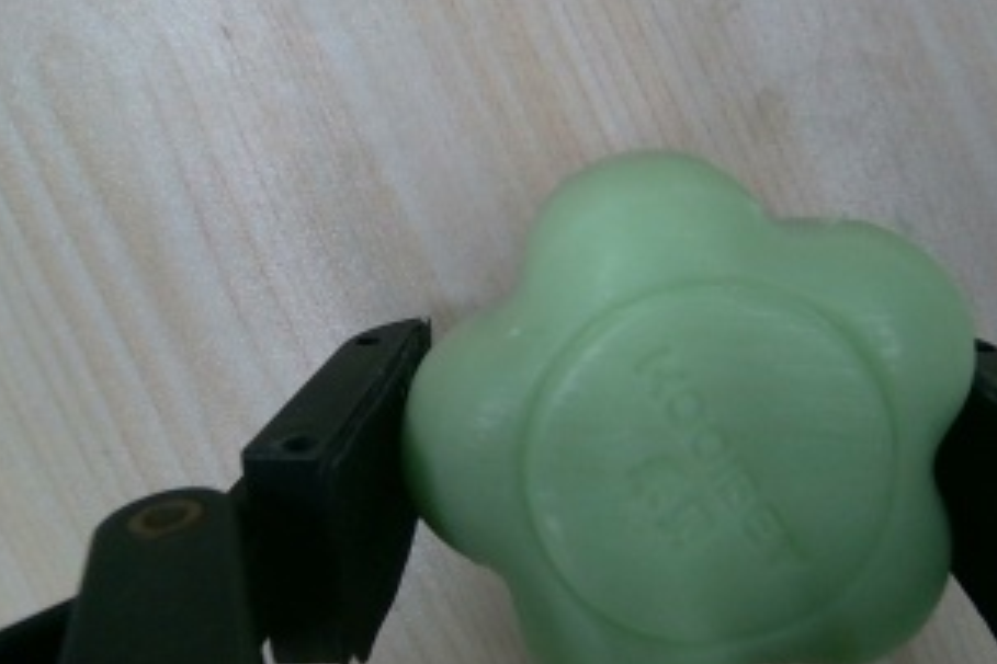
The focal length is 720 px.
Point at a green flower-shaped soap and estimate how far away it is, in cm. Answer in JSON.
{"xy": [682, 419], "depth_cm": 6.7}
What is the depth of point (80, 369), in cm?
10.8
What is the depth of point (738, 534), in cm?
7.0
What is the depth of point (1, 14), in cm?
10.3
